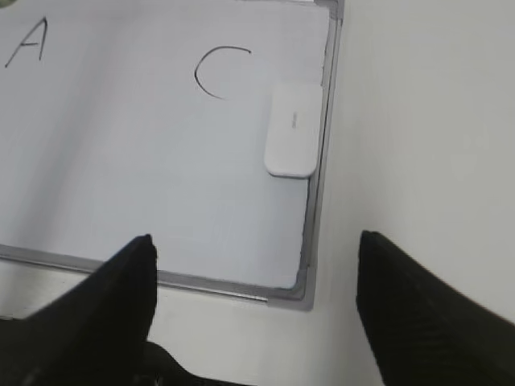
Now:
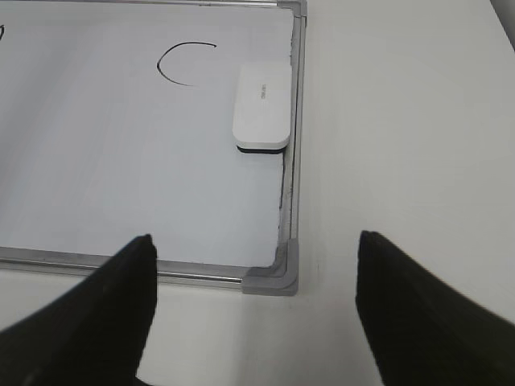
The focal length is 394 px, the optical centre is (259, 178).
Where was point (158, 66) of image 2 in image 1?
[196, 74]
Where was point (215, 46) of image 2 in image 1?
[250, 52]
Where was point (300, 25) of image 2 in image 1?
[335, 29]
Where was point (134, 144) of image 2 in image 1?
[178, 161]
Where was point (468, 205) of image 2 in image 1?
[468, 240]
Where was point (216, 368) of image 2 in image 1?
[245, 368]
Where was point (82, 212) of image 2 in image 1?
[137, 227]
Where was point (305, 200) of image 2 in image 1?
[324, 225]
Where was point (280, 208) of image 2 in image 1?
[303, 234]
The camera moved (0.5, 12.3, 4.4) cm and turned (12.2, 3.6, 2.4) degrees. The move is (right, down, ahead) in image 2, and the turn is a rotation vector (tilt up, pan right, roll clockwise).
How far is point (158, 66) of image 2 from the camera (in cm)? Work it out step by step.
Match in image 1: (196, 74)
Lens distortion: small
Without the rotation = (196, 74) rotated by (-12.2, -3.6, -2.4) degrees = (170, 163)
Parallax in y = 163 - 66 = 97 px
Pixels from centre = 163 - 178 = -15 px
Depth = (focal length * move down - pixels from centre * move ahead) / parallax = (394 * 12.3 - (-15) * 4.4) / 97 = (4846.2 - (-66)) / 97 = 4912.2 / 97 = 50.6 cm
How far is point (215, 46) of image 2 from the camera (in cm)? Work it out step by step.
Match in image 1: (250, 52)
Lens distortion: small
Without the rotation = (250, 52) rotated by (-12.2, -3.6, -2.4) degrees = (223, 141)
Parallax in y = 141 - 46 = 95 px
Pixels from centre = 141 - 178 = -37 px
Depth = (focal length * move down - pixels from centre * move ahead) / parallax = (394 * 12.3 - (-37) * 4.4) / 95 = (4846.2 - (-162.8)) / 95 = 5009 / 95 = 52.7 cm
